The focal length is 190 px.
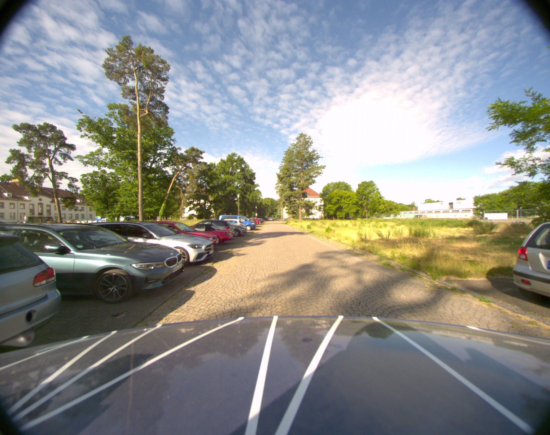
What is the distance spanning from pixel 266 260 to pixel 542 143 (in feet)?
32.3

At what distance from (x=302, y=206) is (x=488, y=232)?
175 feet

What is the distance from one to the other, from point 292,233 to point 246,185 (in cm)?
5623

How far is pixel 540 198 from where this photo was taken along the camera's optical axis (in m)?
6.00

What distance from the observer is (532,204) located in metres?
6.25

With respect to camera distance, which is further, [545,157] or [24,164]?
[24,164]

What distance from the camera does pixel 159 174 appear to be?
51111mm

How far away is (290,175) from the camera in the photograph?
65346 mm

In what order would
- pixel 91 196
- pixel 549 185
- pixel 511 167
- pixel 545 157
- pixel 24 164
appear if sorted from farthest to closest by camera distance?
pixel 91 196 → pixel 24 164 → pixel 511 167 → pixel 549 185 → pixel 545 157

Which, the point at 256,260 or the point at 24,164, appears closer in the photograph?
the point at 256,260

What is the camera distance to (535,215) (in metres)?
5.50

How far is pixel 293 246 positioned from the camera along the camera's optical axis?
10.5 m

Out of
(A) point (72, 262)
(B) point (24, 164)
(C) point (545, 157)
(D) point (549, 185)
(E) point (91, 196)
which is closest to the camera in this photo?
(A) point (72, 262)

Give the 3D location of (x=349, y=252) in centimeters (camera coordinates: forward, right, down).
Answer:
(918, 348, 157)

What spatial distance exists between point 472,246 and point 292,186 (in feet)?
192

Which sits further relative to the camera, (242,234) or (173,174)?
(173,174)

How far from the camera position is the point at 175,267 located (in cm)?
449

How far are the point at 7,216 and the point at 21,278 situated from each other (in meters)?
116

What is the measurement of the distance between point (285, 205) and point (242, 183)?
17594 millimetres

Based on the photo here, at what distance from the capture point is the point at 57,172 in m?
41.9

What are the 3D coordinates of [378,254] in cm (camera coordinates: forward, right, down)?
(767, 408, 139)

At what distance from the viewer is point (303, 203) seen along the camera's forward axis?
194 ft

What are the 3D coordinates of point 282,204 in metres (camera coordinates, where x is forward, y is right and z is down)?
(68.56, 2.35, -5.25)
